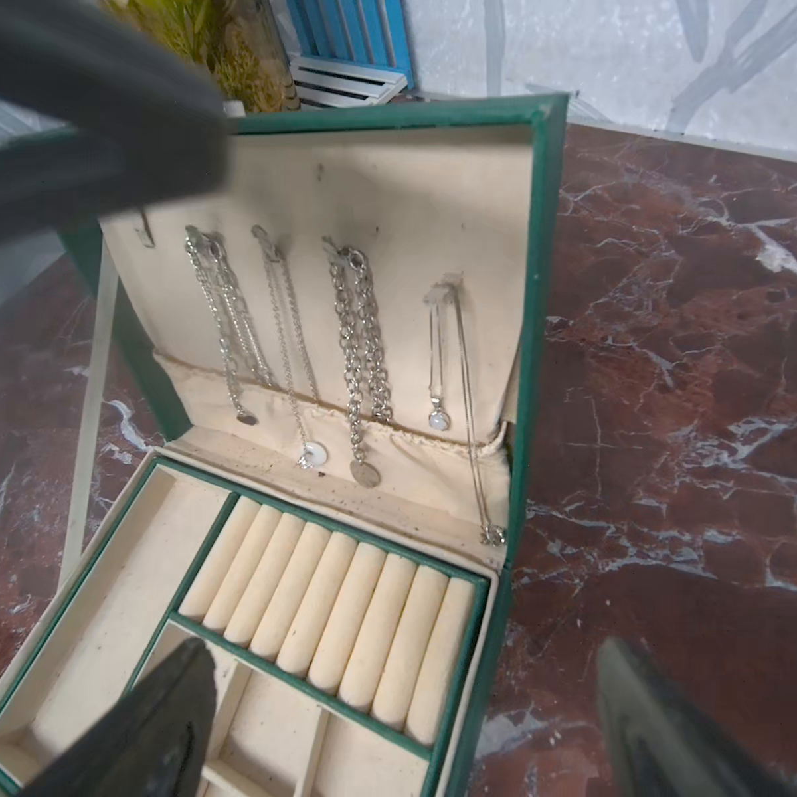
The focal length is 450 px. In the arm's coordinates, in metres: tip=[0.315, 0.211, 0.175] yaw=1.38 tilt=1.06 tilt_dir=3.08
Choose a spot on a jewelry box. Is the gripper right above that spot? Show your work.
Jewelry box: pixel (336, 582)
Where the gripper would land: (468, 688)
Error right in the picture ≈ -0.063 m
Error up in the picture ≈ 0.043 m
Picture right, in the arm's axes = (cos(yaw), sin(yaw)) = (cos(1.38), sin(1.38)) = (0.190, 0.982)
Picture up, in the arm's axes = (-sin(yaw), cos(yaw)) = (-0.982, 0.190)
Move = error right * picture right + error up * picture up = -0.063 * (0.190, 0.982) + 0.043 * (-0.982, 0.190) = (-0.054, -0.054) m
Goal = tip + move = (0.315, 0.211) + (-0.054, -0.054) = (0.261, 0.157) m
Distance to move = sqrt((-0.054)^2 + (-0.054)^2) = 0.076 m
Lined up (within 0.02 m)? 0.076 >= 0.02, so no
